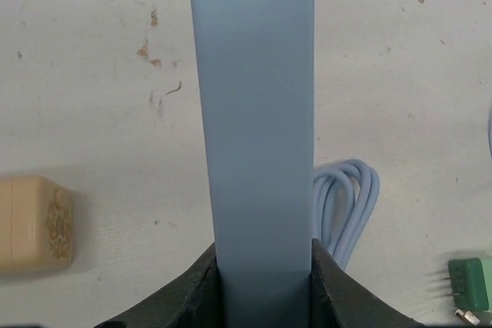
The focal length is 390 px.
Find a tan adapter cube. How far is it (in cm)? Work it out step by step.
Position in the image: (18, 215)
Opposite edges: (17, 178), (19, 271)
Span in pixels = √((19 − 17)² + (271 − 178)²) = 93 px
True span ≈ 5.5 cm
Depth = focal length × true span / span in pixels = 390 × 5.5 / 93 = 23.1 cm
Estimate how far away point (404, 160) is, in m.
0.342
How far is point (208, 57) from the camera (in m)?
0.085
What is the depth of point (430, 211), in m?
0.335
